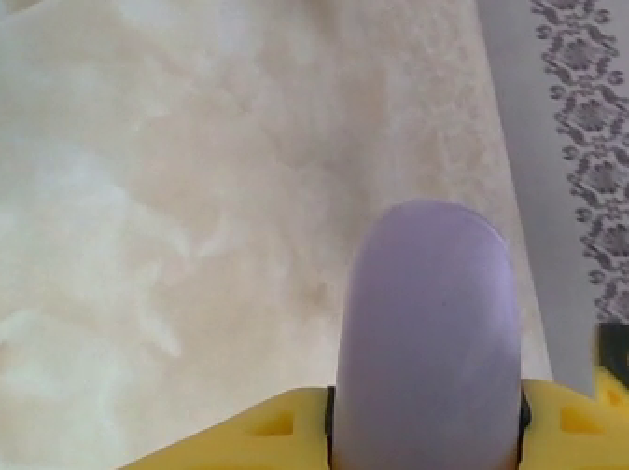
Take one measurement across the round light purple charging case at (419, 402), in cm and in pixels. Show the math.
Actual size ≈ 1.9 cm
Opposite edges: (333, 400), (521, 406)
Size in pixels = √((521 - 333)² + (406 - 400)²) = 188 px
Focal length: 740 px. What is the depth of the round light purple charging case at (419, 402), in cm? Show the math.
Distance = focal length × actual size / size in pixels = 740 × 1.9 / 188 = 7.5 cm
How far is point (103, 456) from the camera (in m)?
0.16
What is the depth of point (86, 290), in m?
0.16
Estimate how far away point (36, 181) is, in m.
0.16
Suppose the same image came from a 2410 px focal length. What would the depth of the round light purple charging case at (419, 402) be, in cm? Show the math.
Distance = focal length × actual size / size in pixels = 2410 × 1.9 / 188 = 24.4 cm
